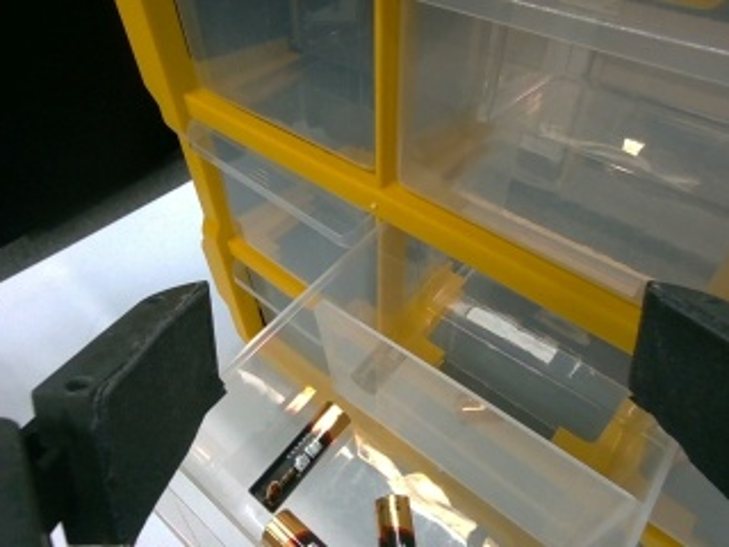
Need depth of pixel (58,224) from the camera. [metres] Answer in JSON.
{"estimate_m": 1.234}
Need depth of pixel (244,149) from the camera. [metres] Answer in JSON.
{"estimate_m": 0.230}
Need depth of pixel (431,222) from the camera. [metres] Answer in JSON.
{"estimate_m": 0.174}
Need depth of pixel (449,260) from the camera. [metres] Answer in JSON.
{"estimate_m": 0.192}
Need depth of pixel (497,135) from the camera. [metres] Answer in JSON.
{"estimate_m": 0.140}
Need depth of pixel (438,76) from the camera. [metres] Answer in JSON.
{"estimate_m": 0.142}
